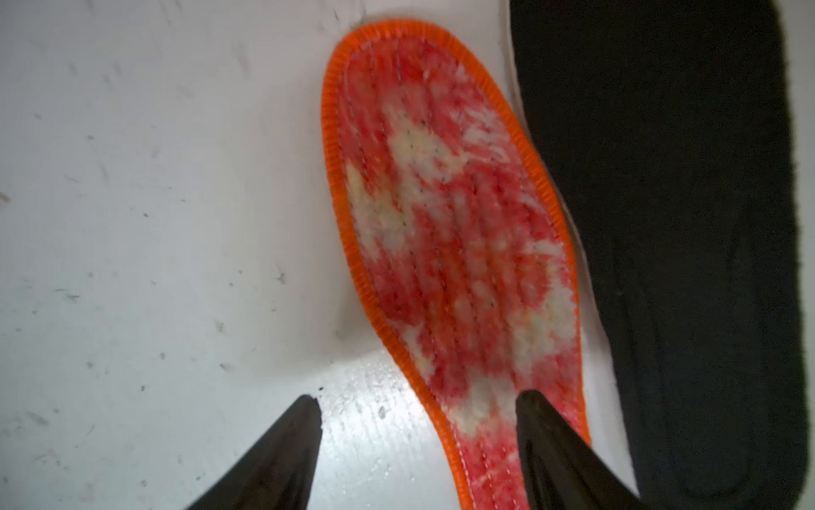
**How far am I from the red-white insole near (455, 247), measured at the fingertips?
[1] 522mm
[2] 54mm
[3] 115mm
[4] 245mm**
2

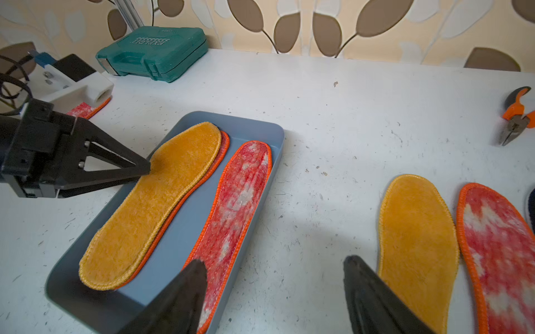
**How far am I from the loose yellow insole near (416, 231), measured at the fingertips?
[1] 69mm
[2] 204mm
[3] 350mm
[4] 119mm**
2

